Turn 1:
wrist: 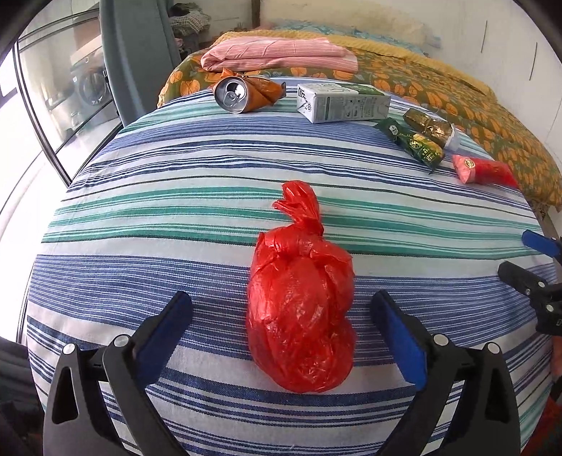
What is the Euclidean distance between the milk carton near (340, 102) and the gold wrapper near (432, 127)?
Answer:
Around 134 mm.
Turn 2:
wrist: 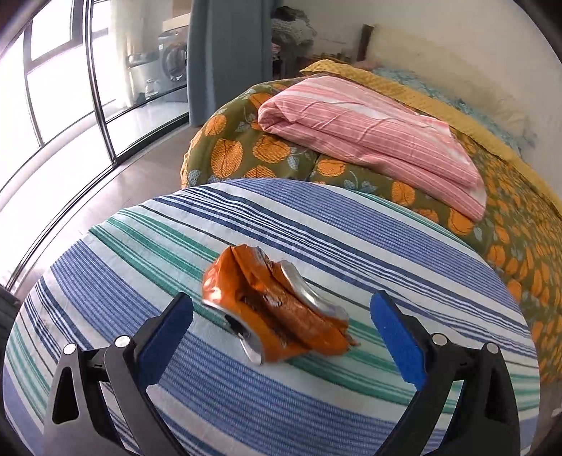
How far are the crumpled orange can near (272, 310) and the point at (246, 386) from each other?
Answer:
I get 59 mm.
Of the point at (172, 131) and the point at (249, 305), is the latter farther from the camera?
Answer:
nope
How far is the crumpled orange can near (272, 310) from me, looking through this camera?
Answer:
Close to 102 mm.
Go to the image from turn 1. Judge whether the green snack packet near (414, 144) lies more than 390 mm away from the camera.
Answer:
nope
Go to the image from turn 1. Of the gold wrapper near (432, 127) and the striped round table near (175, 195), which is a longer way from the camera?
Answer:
The gold wrapper is farther.
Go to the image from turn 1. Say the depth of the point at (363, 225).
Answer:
I'd estimate 143 mm.
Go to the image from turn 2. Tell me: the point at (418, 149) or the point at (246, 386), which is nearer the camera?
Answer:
The point at (246, 386), it seems.
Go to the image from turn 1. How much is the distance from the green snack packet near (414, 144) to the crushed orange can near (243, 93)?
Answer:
They're about 202 mm apart.
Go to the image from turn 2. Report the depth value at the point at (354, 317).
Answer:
Close to 146 mm.
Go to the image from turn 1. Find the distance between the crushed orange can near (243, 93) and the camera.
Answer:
228 mm from the camera.
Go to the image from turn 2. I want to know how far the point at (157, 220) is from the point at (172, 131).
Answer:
They're about 1492 mm apart.
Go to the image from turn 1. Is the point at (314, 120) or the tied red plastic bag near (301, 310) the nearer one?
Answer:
Should be the tied red plastic bag near (301, 310).
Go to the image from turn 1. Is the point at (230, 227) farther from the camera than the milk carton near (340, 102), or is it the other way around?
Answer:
Looks like the milk carton near (340, 102).
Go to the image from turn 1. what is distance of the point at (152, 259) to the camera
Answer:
Maybe 126 mm.
